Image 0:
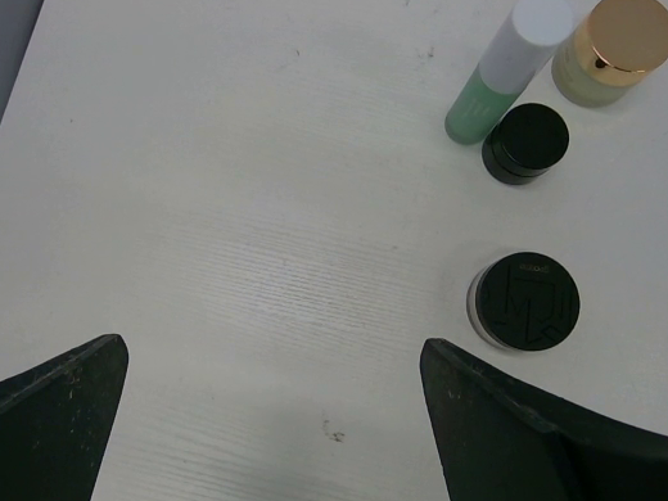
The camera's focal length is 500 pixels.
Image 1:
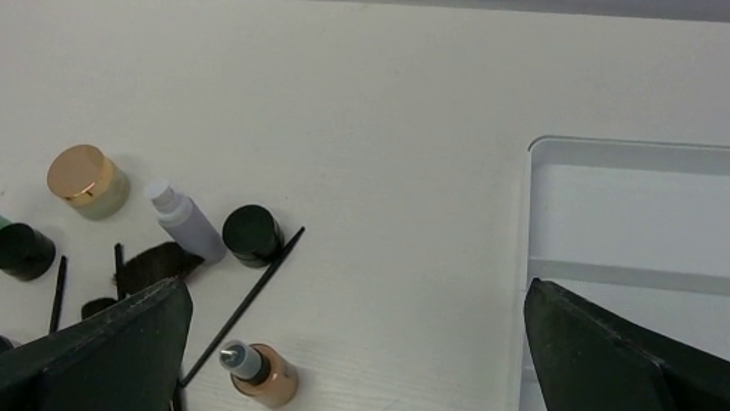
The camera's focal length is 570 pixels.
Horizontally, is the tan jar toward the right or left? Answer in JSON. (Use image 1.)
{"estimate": "left"}
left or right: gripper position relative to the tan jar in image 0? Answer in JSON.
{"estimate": "left"}
